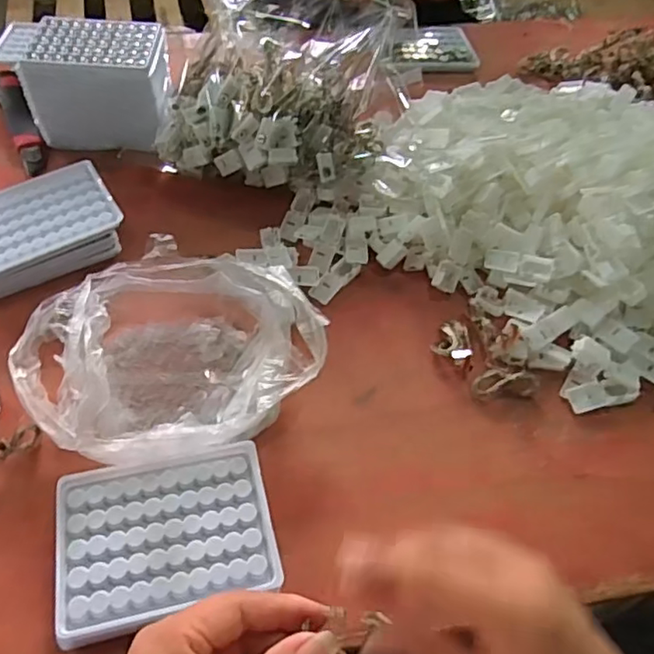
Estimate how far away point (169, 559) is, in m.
0.37
